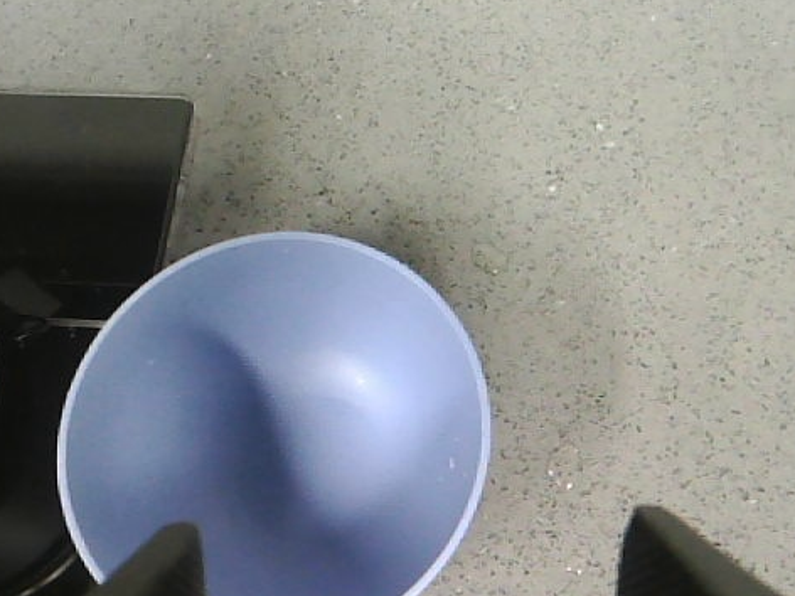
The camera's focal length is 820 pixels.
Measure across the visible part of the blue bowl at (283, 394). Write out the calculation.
Real span ~ 14.6 cm
Edges: (103, 328), (454, 551)
Span in pixels = sqrt((454 - 103)**2 + (551 - 328)**2) = 416 px
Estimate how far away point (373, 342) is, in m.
0.339
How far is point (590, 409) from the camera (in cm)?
34.6
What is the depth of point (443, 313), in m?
0.290
